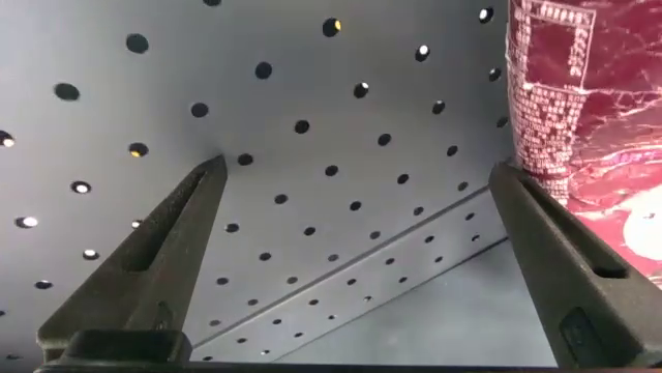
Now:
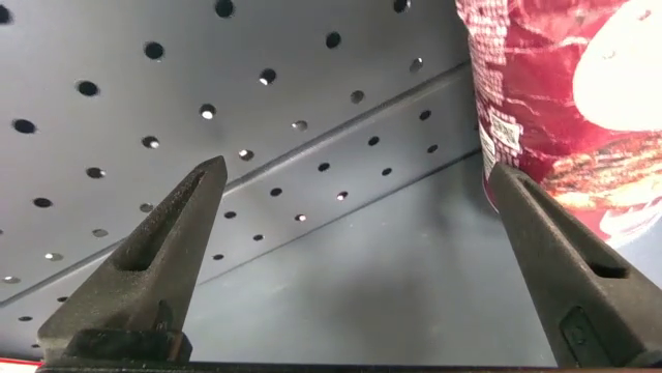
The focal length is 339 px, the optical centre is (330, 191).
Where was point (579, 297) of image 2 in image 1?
on the gripper
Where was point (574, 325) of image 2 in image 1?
on the gripper
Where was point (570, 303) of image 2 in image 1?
on the gripper
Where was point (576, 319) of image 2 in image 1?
on the gripper
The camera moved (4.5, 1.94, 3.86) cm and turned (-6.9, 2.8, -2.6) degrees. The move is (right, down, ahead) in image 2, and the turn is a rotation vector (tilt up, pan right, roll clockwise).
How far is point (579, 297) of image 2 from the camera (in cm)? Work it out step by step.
Same point in image 1: it moves with the camera, so can't triangulate
Depth ≈ 8.1 cm
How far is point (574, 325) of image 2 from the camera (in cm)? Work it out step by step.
Same point in image 1: it moves with the camera, so can't triangulate
Depth ≈ 8.2 cm
